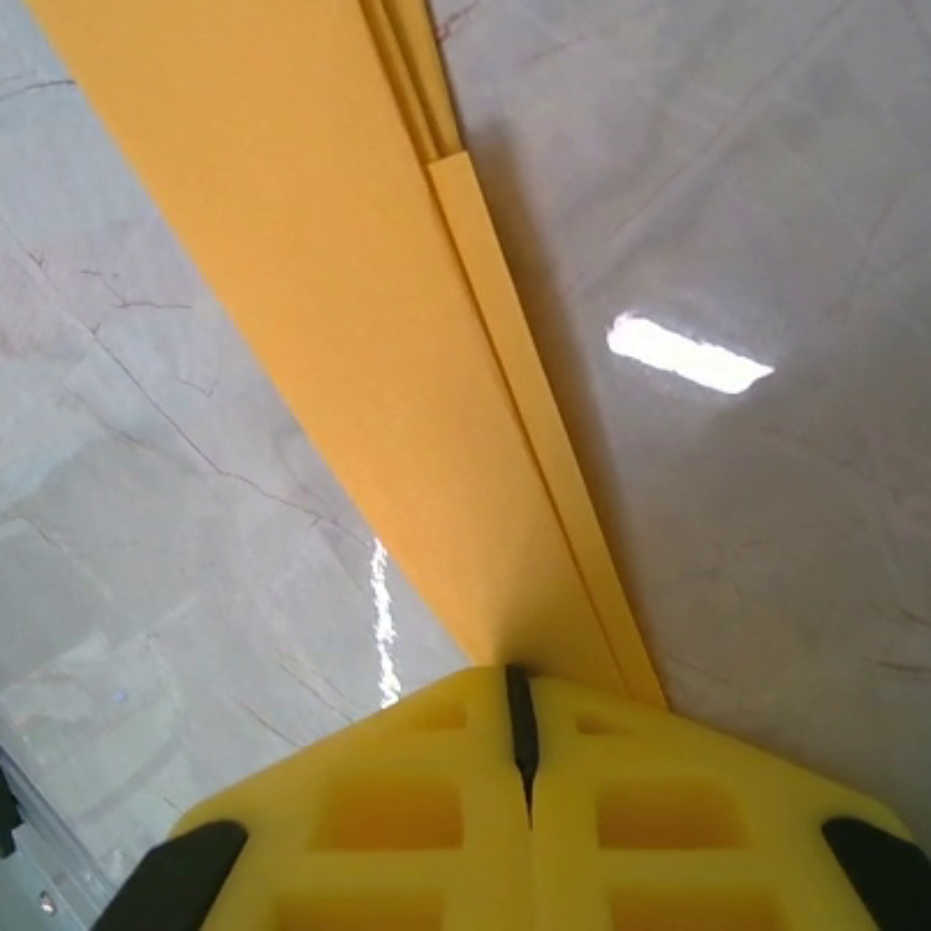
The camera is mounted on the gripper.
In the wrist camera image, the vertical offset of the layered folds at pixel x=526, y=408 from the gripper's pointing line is 3.7 centimeters up.
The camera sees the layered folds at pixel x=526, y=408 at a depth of 7.5 centimeters.
